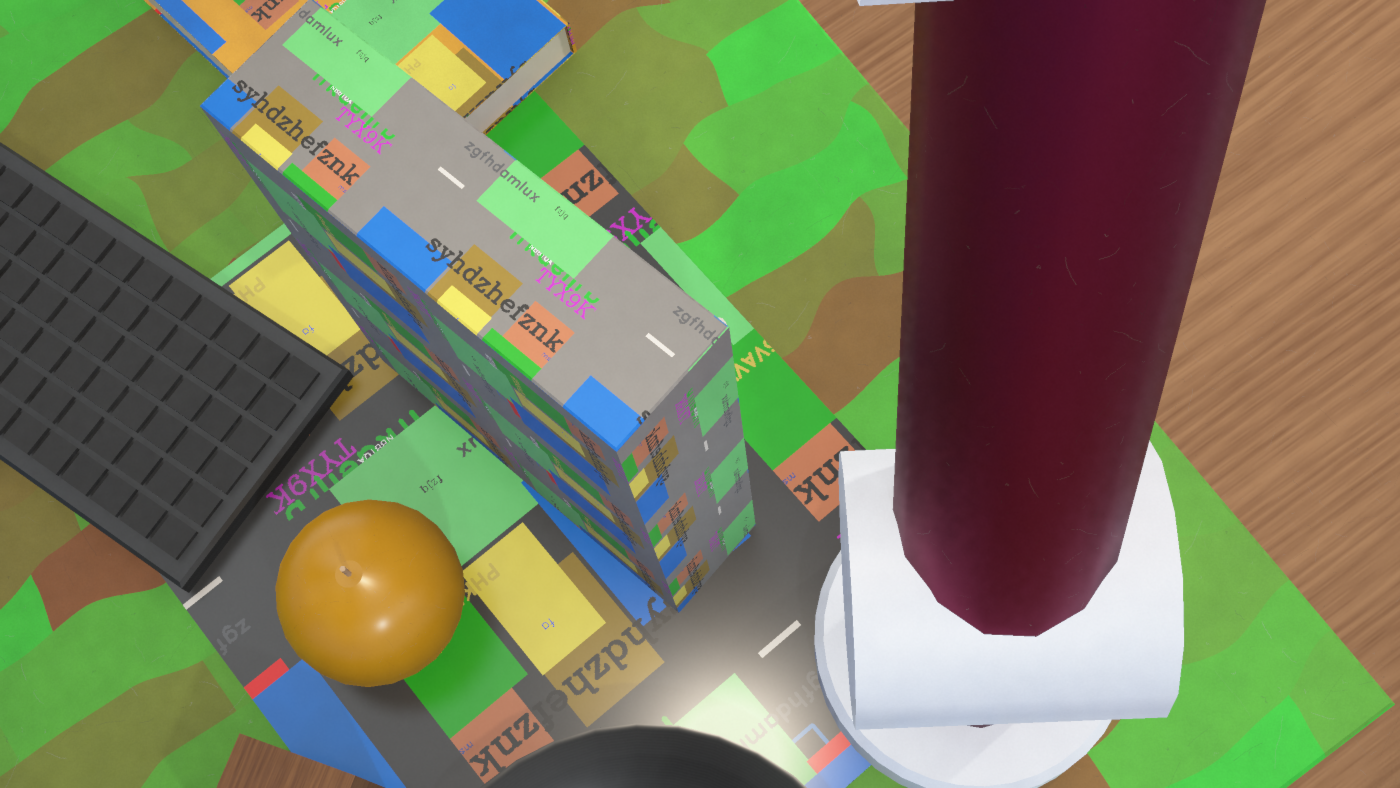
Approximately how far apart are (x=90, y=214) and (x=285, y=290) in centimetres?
10.8

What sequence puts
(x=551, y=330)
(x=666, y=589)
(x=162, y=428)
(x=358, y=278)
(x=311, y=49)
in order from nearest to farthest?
(x=551, y=330)
(x=311, y=49)
(x=358, y=278)
(x=666, y=589)
(x=162, y=428)

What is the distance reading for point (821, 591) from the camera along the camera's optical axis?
75.5 cm

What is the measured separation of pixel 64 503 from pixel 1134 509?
0.51 meters

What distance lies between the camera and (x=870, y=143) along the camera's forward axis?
0.86 meters

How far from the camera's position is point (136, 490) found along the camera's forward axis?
31.77 inches

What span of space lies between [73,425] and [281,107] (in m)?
0.31

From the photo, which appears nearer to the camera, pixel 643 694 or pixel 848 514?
pixel 848 514

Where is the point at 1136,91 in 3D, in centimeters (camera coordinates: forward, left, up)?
(37.3, -9.7, 6.7)

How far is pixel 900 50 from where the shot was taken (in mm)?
1820

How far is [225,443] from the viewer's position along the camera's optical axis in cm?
81.1

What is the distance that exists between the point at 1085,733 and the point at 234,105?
43.2 cm

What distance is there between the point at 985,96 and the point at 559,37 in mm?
510

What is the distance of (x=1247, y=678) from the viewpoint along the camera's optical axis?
763 millimetres

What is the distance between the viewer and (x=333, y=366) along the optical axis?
823 mm

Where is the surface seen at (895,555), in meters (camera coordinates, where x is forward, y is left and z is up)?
(0.591, -0.069, -0.057)

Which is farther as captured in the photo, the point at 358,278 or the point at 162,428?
the point at 162,428

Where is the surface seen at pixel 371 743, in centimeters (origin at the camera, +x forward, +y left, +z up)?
(77.7, 15.2, -16.1)

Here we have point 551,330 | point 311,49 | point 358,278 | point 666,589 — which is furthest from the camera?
point 666,589

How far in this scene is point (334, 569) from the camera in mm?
725

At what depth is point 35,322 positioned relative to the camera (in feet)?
2.76

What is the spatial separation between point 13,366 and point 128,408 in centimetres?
6.7
